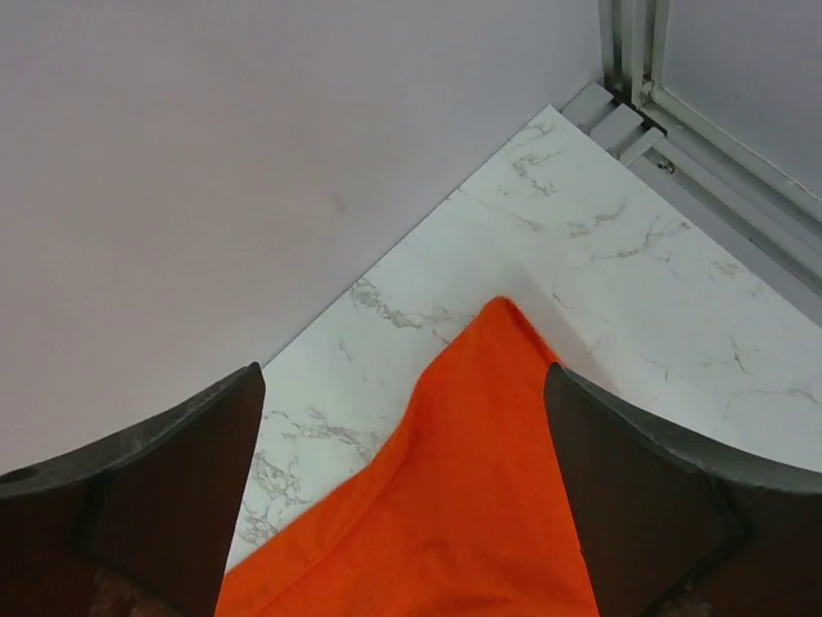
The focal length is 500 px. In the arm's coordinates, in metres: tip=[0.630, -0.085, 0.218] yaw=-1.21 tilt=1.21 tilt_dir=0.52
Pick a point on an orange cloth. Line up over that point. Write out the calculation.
Orange cloth: pixel (455, 523)
Going straight down, the gripper lands at: (525, 425)
Gap right in the image ~ -0.049 m
Gap up in the image ~ -0.059 m
Image right, in the arm's axes = (cos(yaw), sin(yaw)) = (cos(-1.21), sin(-1.21)) = (0.353, -0.936)
Image up, in the arm's axes = (-sin(yaw), cos(yaw)) = (0.936, 0.353)
Move = gap right * image right + gap up * image up = -0.049 * (0.353, -0.936) + (-0.059) * (0.936, 0.353) = (-0.073, 0.025) m
Target = tip + move = (0.630, -0.085) + (-0.073, 0.025) = (0.557, -0.060) m
Distance to move = sqrt((-0.073)**2 + 0.025**2) = 0.077 m
Lined up before the move (within 0.02 m)? 0.077 >= 0.02, so no
